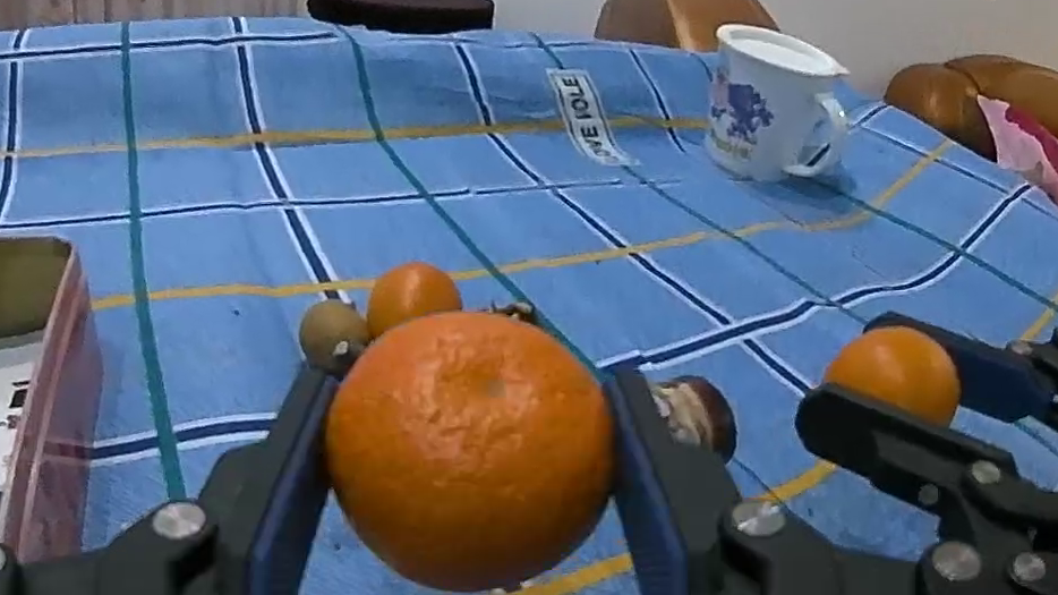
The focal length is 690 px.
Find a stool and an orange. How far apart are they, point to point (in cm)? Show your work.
Stool: at (409, 7), depth ~ 205.4 cm
Orange: at (466, 431), depth ~ 9.2 cm
Offset across the image ~ 67.9 cm
Depth offset = 205.4 - 9.2 = 196.2 cm
Total distance = sqrt(offset across the image**2 + depth offset**2) = sqrt(67.9**2 + 196.2**2) = 207.6 cm
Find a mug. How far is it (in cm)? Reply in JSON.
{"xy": [774, 115], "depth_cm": 45.8}
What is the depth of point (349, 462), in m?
0.097
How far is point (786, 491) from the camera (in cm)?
20.2
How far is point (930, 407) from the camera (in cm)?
13.5
